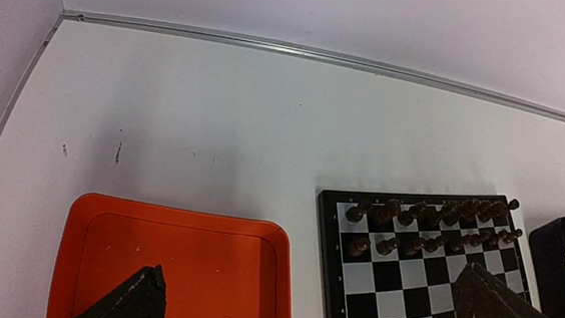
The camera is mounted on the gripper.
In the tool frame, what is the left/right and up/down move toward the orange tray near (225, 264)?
3.1 inches to the left; 6.3 inches down

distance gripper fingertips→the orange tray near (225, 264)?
8.9 inches

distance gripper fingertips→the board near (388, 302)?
10.0 inches

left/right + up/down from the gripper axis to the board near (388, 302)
3.0 inches to the right; 8.1 inches down

